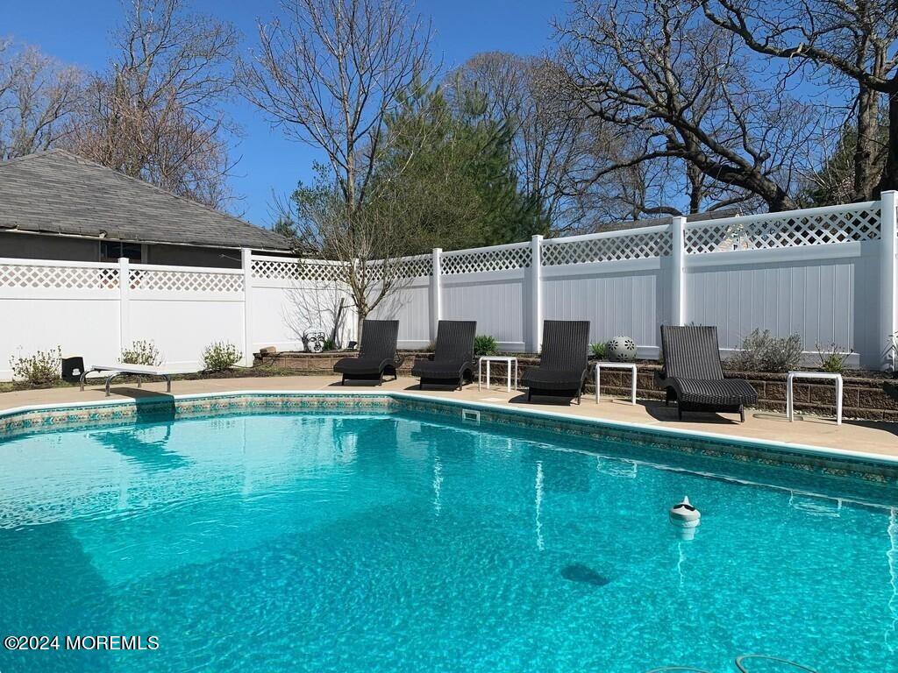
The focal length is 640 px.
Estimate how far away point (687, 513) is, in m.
4.484
